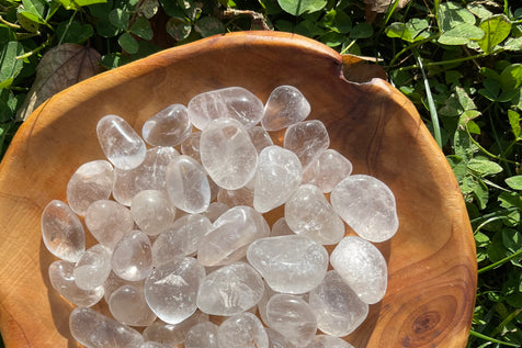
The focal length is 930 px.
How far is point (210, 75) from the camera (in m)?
0.350
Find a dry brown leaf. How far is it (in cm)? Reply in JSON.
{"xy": [59, 74], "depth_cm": 36.4}
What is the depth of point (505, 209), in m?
0.376
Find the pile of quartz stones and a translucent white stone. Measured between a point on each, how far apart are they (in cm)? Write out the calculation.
Pile of quartz stones: pixel (223, 247), depth ≈ 34.5 cm
Translucent white stone: pixel (288, 262), depth ≈ 34.0 cm
Difference across the image ≈ 2.5 cm
Depth difference = 34.5 − 34.0 = 0.5 cm
Straight-line distance = √(difference across the image² + depth difference²) = √(2.5² + 0.5²) = 2.5 cm
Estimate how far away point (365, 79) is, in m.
0.352
